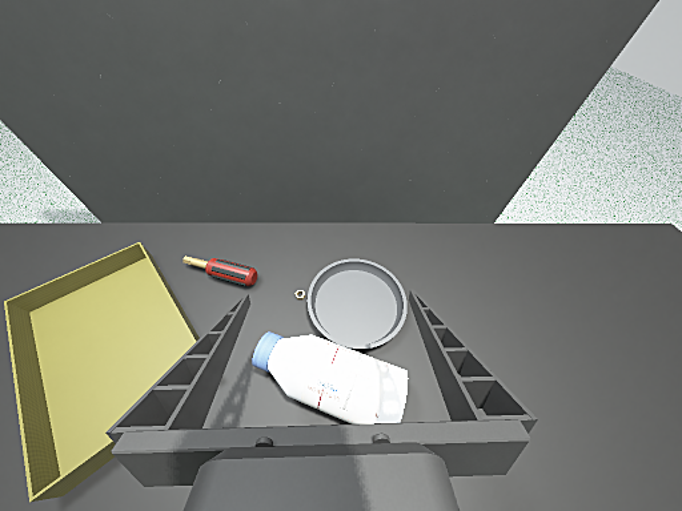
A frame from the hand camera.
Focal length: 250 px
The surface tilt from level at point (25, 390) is 90 degrees.
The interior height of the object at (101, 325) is 2.3 cm.
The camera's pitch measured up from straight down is 38 degrees.
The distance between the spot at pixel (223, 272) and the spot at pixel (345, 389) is 17.8 cm.
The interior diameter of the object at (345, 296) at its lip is 9.7 cm.
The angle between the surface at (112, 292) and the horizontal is 0 degrees.
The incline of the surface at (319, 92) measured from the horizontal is 90 degrees.
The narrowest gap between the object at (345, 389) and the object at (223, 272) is 7.0 cm.
